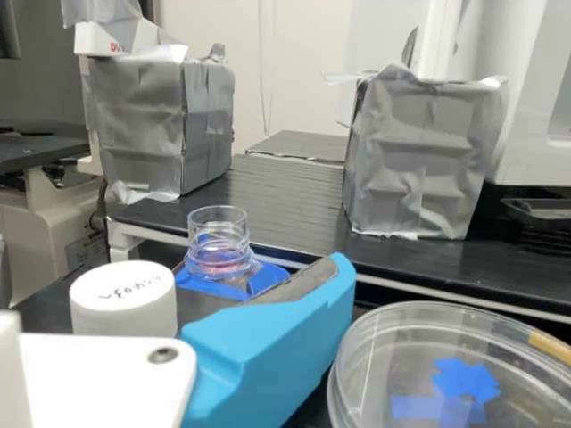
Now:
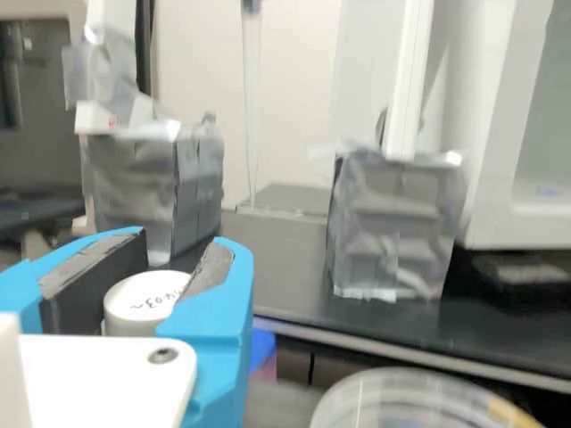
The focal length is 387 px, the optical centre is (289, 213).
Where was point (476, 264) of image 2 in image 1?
[506, 202]
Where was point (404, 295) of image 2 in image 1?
[426, 235]
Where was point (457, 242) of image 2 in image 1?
[487, 179]
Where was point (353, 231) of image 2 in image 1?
[376, 165]
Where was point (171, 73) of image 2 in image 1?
[176, 13]
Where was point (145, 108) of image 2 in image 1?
[149, 32]
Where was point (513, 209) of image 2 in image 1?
[550, 144]
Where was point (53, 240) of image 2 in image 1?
[59, 181]
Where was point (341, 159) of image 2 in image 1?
[364, 84]
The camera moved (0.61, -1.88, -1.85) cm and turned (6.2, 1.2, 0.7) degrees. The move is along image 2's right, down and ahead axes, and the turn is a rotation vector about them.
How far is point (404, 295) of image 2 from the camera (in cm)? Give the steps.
In image 1: (426, 235)
Lens distortion: small
With the camera's turn undone = (426, 235) rotated by (-6.2, -1.2, -0.7) degrees = (419, 275)
Shift in y = 275 - 295 = -20 px
Pixels from centre = 275 - 213 = 62 px
Depth = (focal length × move down - pixels from centre × move ahead) / shift = (387 × (-1.88) - 62 × (-1.85)) / (-20) = (-727.56 - (-114.7)) / (-20) = -612.86 / (-20) = 30.6 cm
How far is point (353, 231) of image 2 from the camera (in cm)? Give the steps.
In image 1: (376, 165)
Lens distortion: small
With the camera's turn undone = (376, 165) rotated by (-6.2, -1.2, -0.7) degrees = (367, 206)
Shift in y = 206 - 231 = -25 px
Pixels from centre = 206 - 213 = -7 px
Depth = (focal length × move down - pixels from centre × move ahead) / shift = (387 × (-1.88) - (-7) × (-1.85)) / (-25) = (-727.56 - 12.95) / (-25) = -740.51 / (-25) = 29.6 cm
